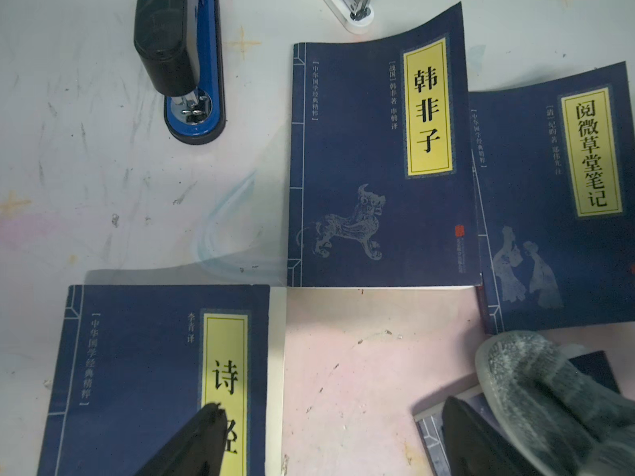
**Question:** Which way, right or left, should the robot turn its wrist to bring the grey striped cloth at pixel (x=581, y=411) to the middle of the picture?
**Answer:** Right.

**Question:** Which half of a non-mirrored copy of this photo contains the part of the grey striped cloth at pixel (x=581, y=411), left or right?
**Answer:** Right.

